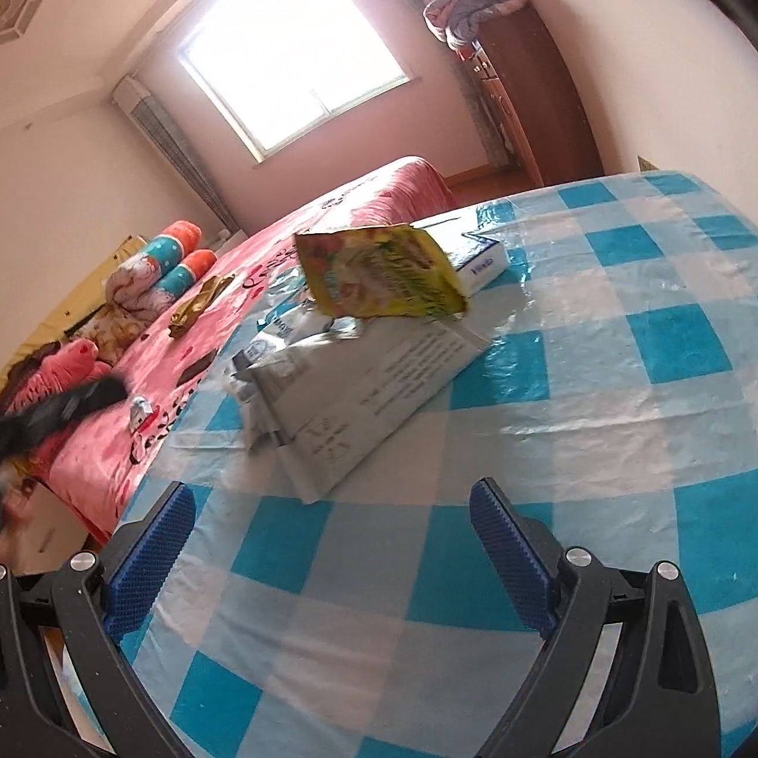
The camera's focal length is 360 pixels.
Would a line sliding down from the top of the photo reach the yellow-green wrapper before the grey foil pouch?
Yes
In top-left-origin pixel coordinates, is the y of the yellow-green wrapper minus the y of the grey foil pouch positive or negative?
Negative
